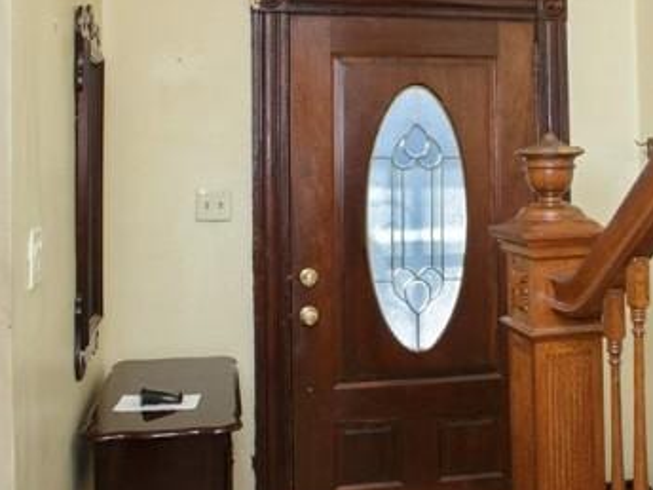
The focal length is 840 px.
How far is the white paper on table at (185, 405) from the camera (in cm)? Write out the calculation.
Opposite edges: (115, 404), (200, 401)
Physical size ≈ 24.8 cm
Apparent size = sqrt((200 - 115)^2 + (404 - 401)^2) = 85 px
Distance from the camera = focal length * physical size / apparent size = 840 * 24.8 / 85 = 245.1 cm
